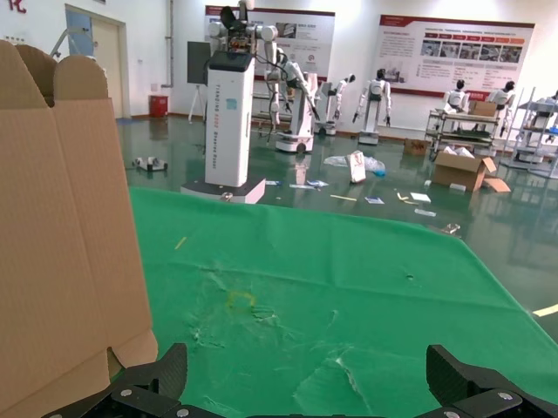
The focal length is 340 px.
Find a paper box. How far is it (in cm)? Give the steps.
Pixel: (415, 147)
Endpoints: (405, 145), (427, 148)
Span in the image = √((427 - 405)² + (148 - 145)²) = 22 px
Actual span ≈ 37.1 cm
Distance = focal length · actual span / span in the image = 340 · 37.1 / 22 = 573.4 cm
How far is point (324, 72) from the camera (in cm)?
603.4
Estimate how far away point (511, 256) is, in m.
2.524
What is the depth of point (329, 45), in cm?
588.6
